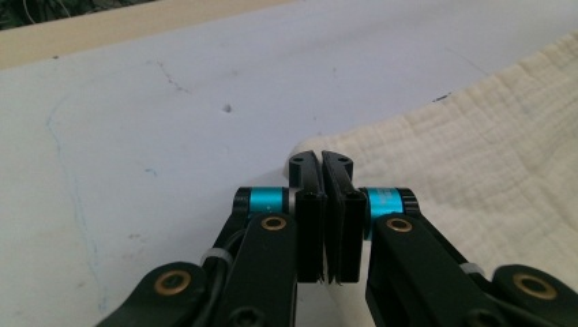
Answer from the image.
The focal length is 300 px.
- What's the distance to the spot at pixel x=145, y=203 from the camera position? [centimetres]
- It's 14.3 centimetres away.
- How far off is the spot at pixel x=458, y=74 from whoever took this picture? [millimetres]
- Roughly 231 millimetres from the viewpoint.
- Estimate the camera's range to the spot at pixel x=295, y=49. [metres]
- The depth is 0.227 metres.
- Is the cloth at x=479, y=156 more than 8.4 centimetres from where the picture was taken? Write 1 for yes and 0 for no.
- 1
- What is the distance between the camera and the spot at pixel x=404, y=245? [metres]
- Roughly 0.060 metres from the viewpoint.
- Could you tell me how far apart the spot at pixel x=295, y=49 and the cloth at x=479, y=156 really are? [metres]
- Around 0.147 metres.
